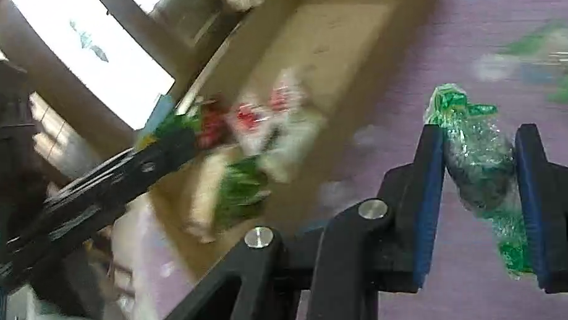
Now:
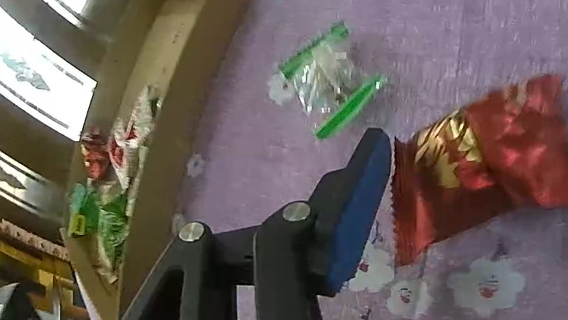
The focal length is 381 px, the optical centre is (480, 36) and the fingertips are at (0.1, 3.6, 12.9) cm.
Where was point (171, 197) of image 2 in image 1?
[329, 164]
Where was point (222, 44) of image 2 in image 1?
[409, 33]
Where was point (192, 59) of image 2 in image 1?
[389, 39]
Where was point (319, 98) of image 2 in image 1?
[549, 76]
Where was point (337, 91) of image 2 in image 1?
out of view
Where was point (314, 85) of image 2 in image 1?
[543, 66]
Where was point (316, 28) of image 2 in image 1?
[522, 25]
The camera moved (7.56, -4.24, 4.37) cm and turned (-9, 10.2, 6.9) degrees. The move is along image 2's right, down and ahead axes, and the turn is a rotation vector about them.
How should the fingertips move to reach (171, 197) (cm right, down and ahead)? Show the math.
Same point in image 1: (329, 164)
Lens distortion: too large to triangulate
Estimated depth ≈ 17.1 cm
Right of the camera ≈ -20.3 cm
Down from the camera ≈ 10.5 cm
From the fingertips = (right, down, depth) - fingertips = (-20.3, 10.5, 17.1) - (0.1, 3.6, 12.9) = (-20.4, 6.9, 4.2) cm
Between the fingers? no
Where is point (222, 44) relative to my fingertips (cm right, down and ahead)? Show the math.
Same point in image 1: (409, 33)
Lens distortion: too large to triangulate
Estimated depth ≈ 22.3 cm
Right of the camera ≈ -18.2 cm
Down from the camera ≈ 0.5 cm
From the fingertips = (right, down, depth) - fingertips = (-18.2, 0.5, 22.3) - (0.1, 3.6, 12.9) = (-18.3, -3.1, 9.4) cm
Between the fingers? no
